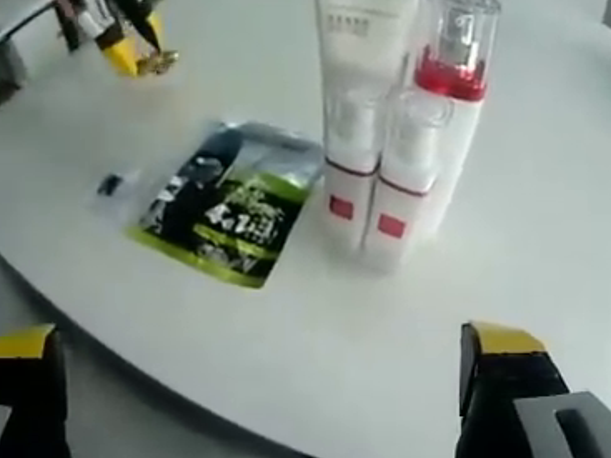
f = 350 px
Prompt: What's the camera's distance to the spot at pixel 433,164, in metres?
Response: 0.160 metres

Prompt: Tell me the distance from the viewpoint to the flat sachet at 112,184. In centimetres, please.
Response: 28.8 centimetres

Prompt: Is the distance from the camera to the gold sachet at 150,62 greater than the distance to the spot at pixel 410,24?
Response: yes

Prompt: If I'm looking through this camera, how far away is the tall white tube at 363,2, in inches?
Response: 5.7 inches

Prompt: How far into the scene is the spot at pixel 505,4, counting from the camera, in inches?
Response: 25.1 inches

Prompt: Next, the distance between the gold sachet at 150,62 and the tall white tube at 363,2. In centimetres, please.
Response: 29.6 centimetres

